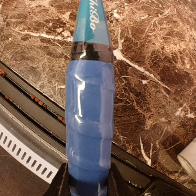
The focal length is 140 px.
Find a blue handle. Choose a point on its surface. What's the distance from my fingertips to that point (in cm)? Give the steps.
Where the fingertips would meet: pixel (88, 169), depth ~ 9.4 cm
Blue handle: pixel (90, 118), depth ~ 6.9 cm
Forward = object depth - fingertip depth = 6.9 - 9.4 = -2.5 cm
Right of the fingertips ~ 0.1 cm
Down from the fingertips ~ -4.2 cm
Straight-line distance = sqrt(forward**2 + right**2 + down**2) = sqrt((-2.5)**2 + 0.1**2 + (-4.2)**2) = 4.9 cm
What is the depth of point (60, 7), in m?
0.198
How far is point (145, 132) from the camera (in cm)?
19.7
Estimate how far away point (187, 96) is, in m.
0.190
